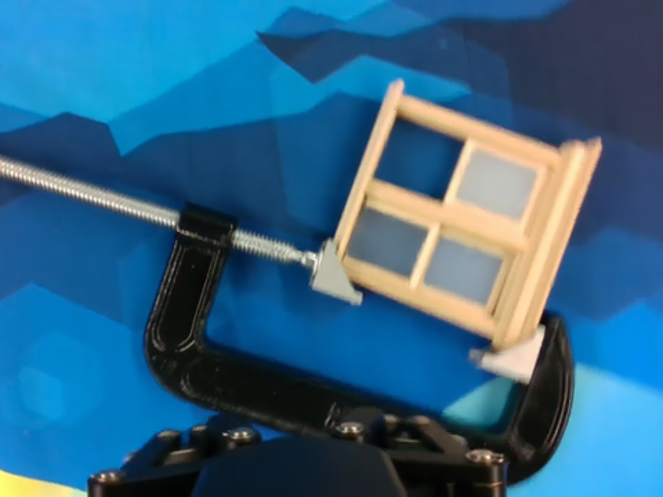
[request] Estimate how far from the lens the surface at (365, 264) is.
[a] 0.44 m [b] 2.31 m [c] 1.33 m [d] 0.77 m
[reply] [a]
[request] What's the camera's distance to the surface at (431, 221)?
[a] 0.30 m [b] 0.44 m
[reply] [b]
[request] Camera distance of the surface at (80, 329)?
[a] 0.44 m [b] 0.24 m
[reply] [a]
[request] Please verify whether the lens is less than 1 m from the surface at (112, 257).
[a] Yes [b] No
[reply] [a]
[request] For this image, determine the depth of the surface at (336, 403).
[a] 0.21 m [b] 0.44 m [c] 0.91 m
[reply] [b]
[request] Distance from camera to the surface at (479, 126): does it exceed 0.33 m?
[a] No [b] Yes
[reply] [b]
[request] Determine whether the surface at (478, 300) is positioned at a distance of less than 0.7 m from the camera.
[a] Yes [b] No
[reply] [a]
